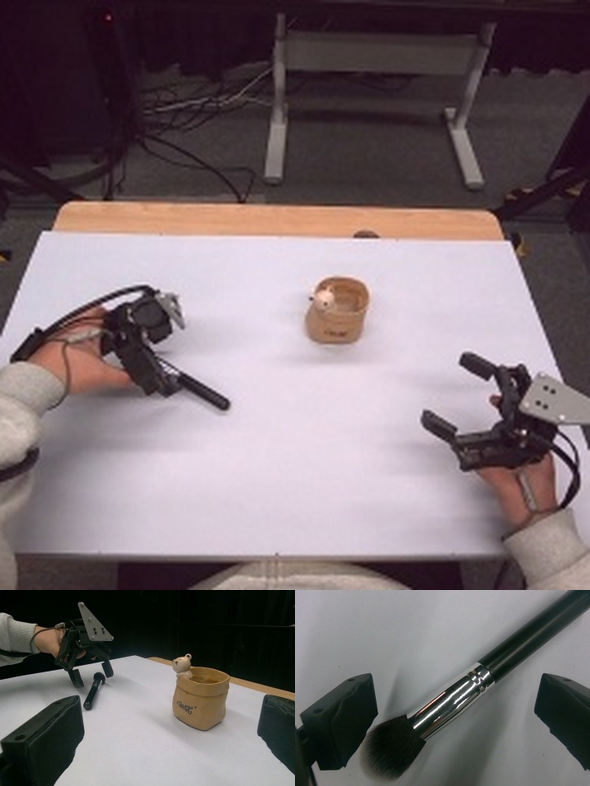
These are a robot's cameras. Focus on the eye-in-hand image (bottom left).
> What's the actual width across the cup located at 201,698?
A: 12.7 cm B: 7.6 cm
B: 7.6 cm
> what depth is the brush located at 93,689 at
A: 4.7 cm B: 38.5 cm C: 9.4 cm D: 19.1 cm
B: 38.5 cm
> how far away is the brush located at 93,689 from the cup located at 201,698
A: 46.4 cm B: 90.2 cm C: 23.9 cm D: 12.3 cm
C: 23.9 cm
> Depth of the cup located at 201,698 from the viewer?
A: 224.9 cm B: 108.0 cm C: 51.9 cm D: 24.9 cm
D: 24.9 cm
